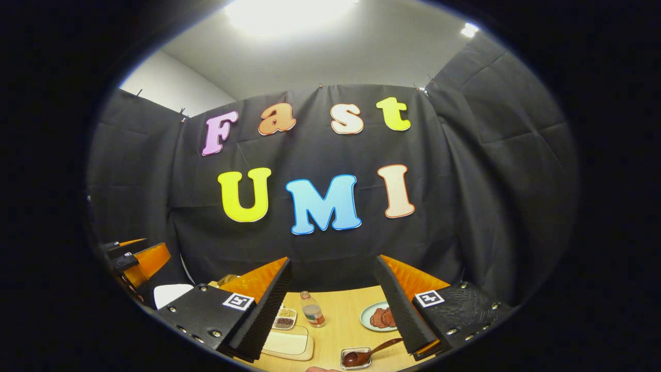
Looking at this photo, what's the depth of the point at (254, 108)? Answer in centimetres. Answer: 91.9
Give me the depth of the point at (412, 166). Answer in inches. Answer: 34.3
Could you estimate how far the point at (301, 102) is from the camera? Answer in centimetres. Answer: 93.9
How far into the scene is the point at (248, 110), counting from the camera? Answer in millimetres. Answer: 915
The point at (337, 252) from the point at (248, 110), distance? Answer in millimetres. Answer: 1153
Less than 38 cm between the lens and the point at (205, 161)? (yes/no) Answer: no
